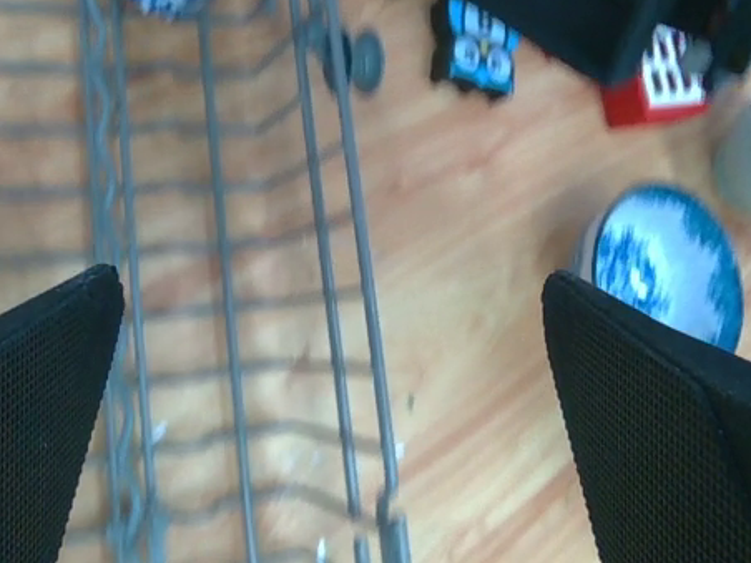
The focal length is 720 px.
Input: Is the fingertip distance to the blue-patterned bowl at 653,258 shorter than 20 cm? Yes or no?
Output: No.
